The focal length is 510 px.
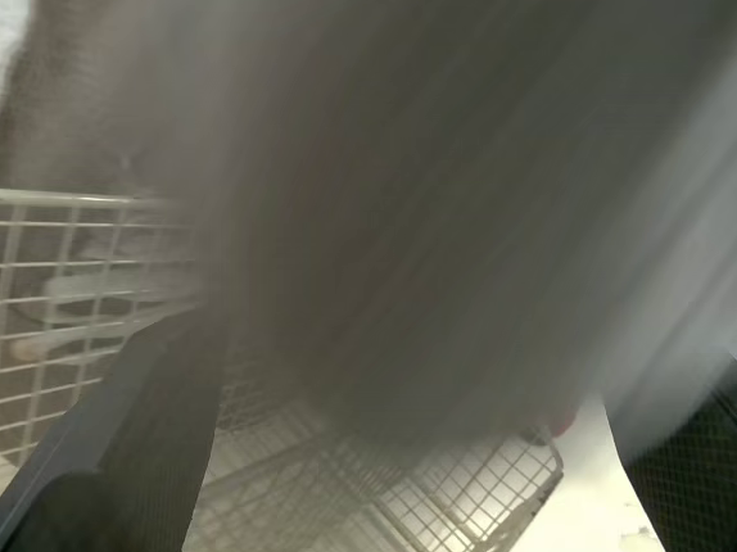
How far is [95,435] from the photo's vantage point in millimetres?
60

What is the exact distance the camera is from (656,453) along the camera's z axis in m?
0.079

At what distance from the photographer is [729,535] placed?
64 millimetres

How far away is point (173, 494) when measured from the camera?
0.073m

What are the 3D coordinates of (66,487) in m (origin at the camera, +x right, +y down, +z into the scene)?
(-0.034, 0.024, 0.056)

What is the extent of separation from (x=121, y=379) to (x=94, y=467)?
0.015 meters

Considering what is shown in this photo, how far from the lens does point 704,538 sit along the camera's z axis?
6.8 cm

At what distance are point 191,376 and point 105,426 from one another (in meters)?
0.020

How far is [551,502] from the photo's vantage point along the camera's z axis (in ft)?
1.629

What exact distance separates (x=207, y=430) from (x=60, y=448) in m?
0.029

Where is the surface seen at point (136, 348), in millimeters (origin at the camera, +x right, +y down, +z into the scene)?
(-35, 11, 75)

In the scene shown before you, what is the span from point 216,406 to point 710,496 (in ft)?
0.252

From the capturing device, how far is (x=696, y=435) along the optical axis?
71 millimetres

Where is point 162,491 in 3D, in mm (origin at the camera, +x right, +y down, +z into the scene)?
(-29, 30, 69)

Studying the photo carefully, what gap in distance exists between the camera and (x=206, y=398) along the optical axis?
86 millimetres

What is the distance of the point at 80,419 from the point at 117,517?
1.3 cm

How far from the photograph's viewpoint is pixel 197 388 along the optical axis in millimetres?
82
